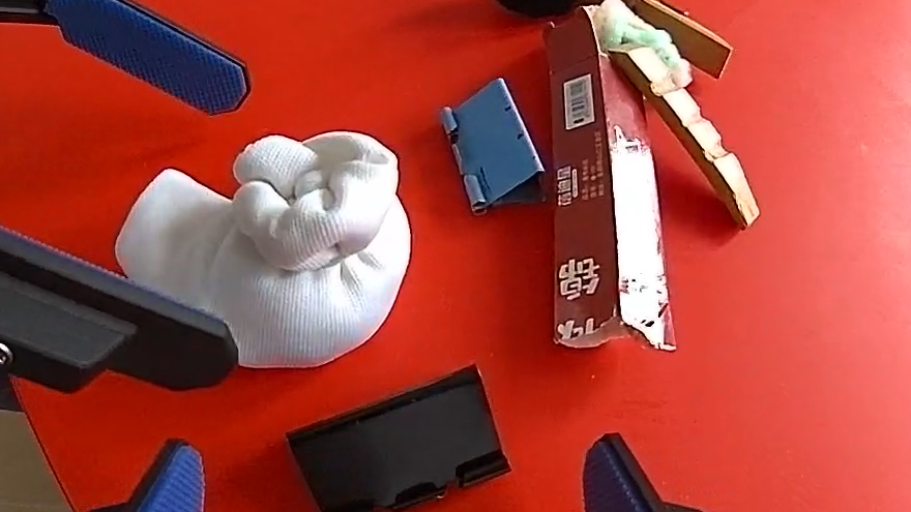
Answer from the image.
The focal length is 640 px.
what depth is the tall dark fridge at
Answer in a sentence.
This image doesn't seem to have a tall dark fridge in it.
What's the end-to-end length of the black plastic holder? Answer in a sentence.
My estimate is 40 millimetres.
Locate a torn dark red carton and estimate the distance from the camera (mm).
x=601, y=193, 141 millimetres
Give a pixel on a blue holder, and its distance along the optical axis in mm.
x=493, y=142, 157 millimetres
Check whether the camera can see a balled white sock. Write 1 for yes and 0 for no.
1
